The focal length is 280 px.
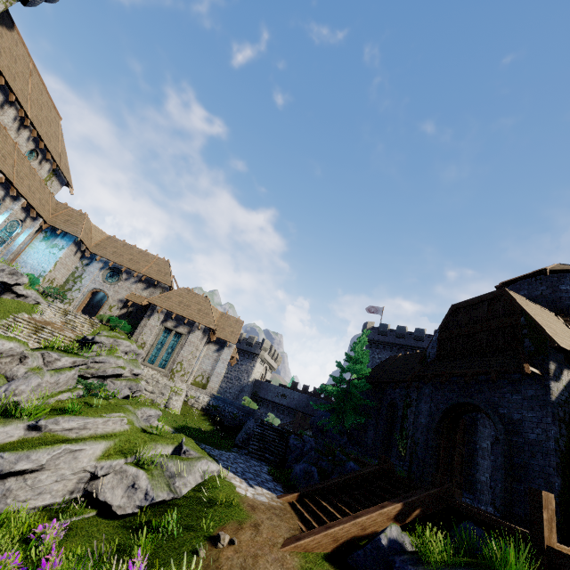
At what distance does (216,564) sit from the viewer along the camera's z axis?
6.62 meters

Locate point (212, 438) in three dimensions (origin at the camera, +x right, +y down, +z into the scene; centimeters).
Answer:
(-478, 1012, 1878)

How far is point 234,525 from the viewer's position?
309 inches

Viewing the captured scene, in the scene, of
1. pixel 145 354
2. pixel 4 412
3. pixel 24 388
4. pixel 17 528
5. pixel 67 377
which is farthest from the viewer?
pixel 145 354

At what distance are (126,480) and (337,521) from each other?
20.8 ft

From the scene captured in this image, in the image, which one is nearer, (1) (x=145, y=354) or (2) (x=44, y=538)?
(2) (x=44, y=538)

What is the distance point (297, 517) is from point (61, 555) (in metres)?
6.30

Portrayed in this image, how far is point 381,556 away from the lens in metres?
7.05

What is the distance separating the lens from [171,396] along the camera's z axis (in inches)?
968

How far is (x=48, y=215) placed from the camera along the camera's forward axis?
87.5ft

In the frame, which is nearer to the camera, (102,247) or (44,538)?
(44,538)

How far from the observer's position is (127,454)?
29.7 ft

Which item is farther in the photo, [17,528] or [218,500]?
[218,500]

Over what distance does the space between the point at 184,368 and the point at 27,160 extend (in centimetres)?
2200

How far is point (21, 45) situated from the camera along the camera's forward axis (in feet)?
77.8

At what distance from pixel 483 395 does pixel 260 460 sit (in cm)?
1257

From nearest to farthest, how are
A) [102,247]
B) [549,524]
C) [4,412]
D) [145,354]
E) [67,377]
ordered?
1. [549,524]
2. [4,412]
3. [67,377]
4. [145,354]
5. [102,247]

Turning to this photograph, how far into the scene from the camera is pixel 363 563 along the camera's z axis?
718cm

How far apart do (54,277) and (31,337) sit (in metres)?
10.3

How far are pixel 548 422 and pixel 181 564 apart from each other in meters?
11.6

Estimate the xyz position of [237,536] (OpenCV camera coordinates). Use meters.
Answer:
(-1.25, 6.59, 7.46)

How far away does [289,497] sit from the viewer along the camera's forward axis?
10.4 metres

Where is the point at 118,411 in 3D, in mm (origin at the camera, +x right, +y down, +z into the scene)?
(-6111, 4644, 10430)
